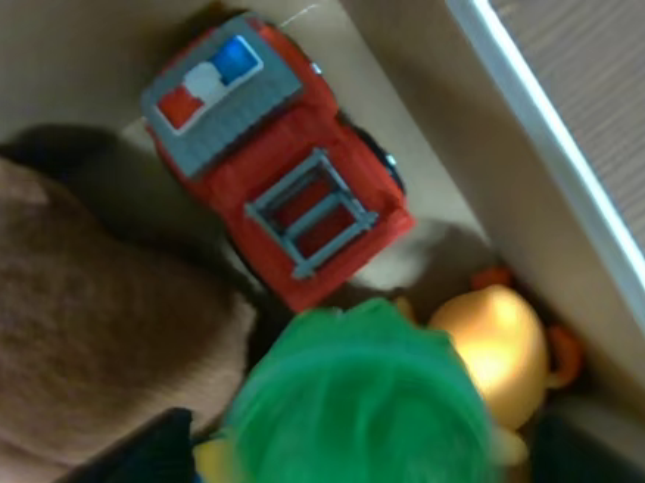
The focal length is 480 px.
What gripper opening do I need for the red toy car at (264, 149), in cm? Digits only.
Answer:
5
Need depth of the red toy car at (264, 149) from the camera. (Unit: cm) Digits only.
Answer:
13
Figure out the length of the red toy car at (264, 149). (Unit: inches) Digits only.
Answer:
3
